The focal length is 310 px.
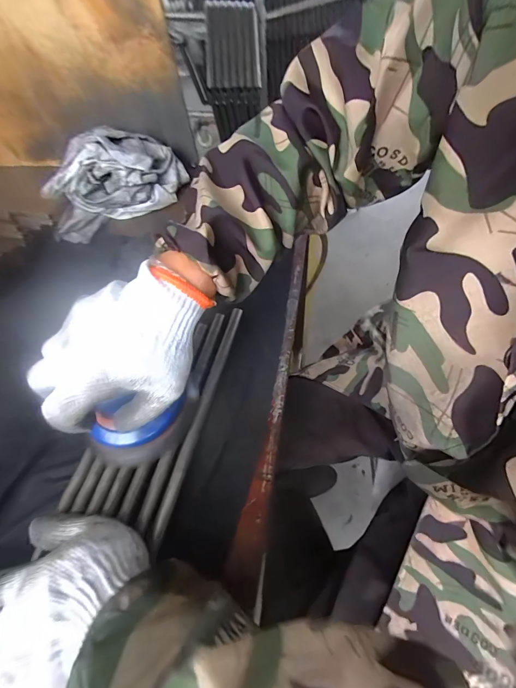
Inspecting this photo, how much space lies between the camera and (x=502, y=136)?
164mm

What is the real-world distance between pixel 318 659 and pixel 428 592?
0.262 m

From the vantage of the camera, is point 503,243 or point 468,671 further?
point 468,671

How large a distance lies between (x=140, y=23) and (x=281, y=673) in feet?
2.380

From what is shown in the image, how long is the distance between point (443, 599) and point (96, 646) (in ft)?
1.101

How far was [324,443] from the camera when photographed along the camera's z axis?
0.414 meters

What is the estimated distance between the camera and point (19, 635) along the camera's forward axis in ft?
0.676

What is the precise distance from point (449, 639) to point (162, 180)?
719mm

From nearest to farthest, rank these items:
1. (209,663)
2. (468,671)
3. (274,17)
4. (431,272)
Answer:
(209,663) → (431,272) → (468,671) → (274,17)

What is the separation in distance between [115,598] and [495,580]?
34.8cm

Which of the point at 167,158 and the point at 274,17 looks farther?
the point at 274,17

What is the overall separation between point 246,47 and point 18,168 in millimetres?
1407

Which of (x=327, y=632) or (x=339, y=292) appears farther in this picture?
(x=339, y=292)

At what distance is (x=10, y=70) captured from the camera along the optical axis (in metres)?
0.525

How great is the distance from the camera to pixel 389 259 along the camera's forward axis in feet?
4.294

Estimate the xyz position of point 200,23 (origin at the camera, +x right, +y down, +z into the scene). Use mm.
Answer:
(-235, -1309, 1268)

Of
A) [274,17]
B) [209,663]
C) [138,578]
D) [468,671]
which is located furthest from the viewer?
[274,17]

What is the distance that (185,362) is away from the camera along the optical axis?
25.1 cm

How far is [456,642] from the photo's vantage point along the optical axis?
304 mm

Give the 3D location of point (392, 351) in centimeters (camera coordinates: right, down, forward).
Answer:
(11.5, 0.7, 26.6)

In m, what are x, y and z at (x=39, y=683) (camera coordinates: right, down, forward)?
(-0.134, 0.209, 0.191)

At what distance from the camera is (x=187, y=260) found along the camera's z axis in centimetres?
24.1

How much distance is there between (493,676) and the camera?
0.289 meters
